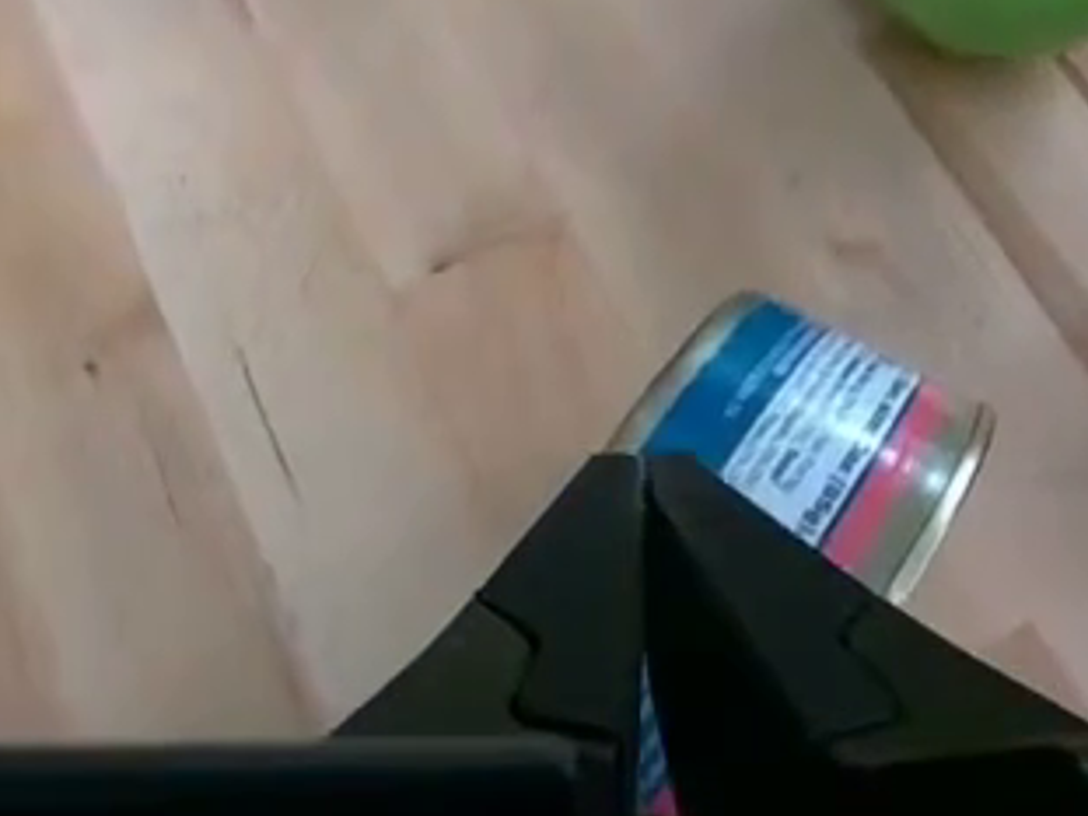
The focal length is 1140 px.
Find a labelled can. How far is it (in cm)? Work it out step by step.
Position in the image: (809, 418)
Opposite edges: (672, 359), (952, 510)
Span in pixels = sqrt((952 - 672)^2 + (510 - 359)^2) = 318 px
True span ≈ 4.4 cm
Distance from the camera = focal length * true span / span in pixels = 1140 * 4.4 / 318 = 15.8 cm
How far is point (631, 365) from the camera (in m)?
0.248
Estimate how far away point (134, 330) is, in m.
0.246
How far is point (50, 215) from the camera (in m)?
0.255
